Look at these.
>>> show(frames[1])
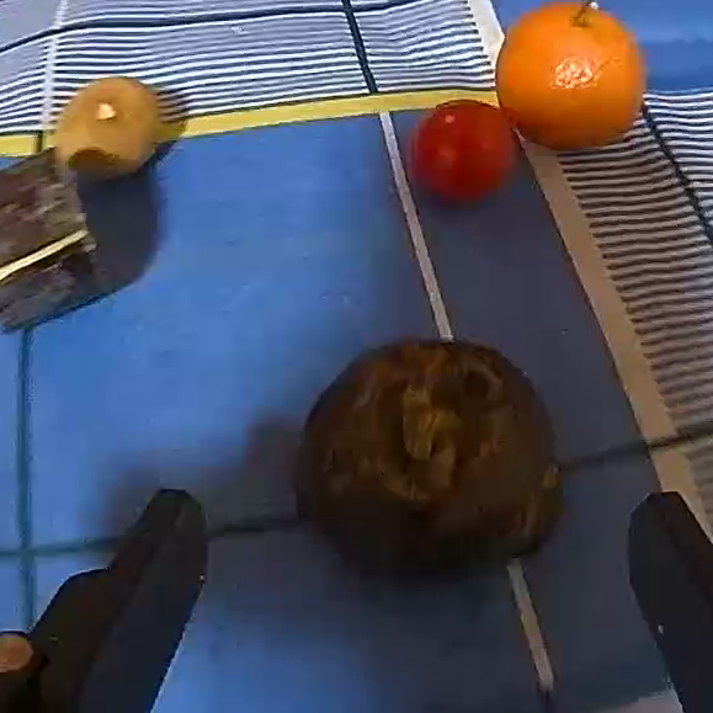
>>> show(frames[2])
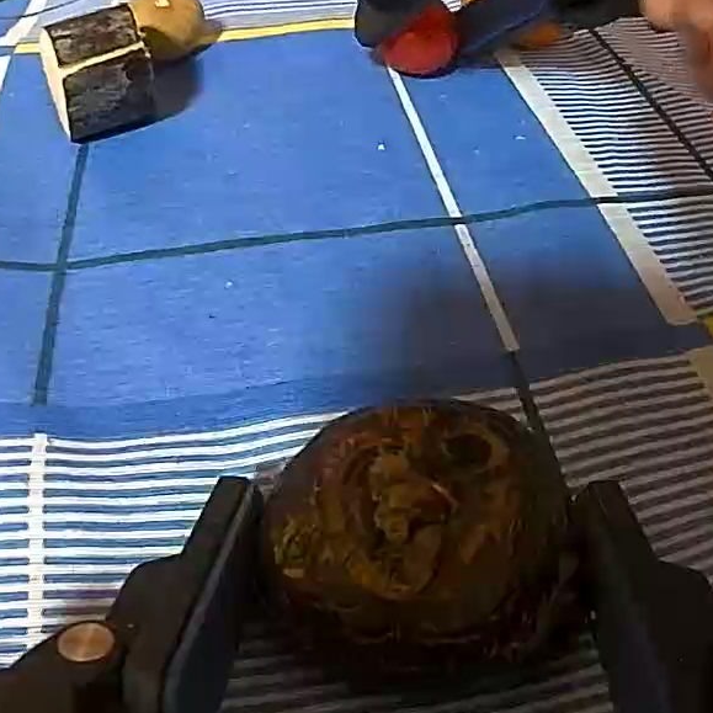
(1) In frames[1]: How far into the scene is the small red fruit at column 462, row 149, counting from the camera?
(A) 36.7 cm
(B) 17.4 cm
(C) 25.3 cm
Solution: B
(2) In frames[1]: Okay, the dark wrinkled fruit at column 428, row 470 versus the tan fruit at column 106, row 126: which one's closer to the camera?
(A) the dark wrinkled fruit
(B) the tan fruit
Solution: A
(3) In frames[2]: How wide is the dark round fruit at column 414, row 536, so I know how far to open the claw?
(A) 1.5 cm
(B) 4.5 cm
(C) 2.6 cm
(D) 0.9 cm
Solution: B
